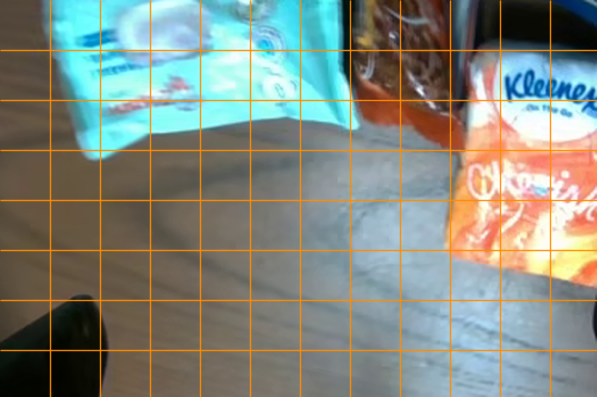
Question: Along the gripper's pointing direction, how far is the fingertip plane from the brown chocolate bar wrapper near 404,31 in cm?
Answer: 8.4 centimeters or so.

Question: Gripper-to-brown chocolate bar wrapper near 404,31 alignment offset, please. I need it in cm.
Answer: That's 2.1 centimeters right and 3.6 centimeters up.

